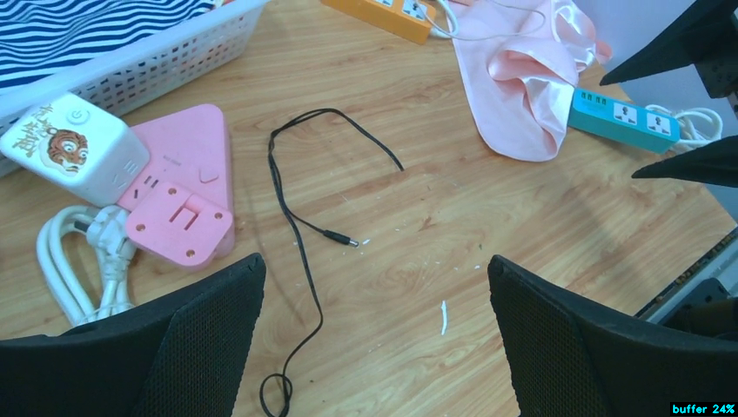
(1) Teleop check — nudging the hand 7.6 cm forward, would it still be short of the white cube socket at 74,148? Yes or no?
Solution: Yes
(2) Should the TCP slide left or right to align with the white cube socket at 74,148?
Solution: Left, that's it.
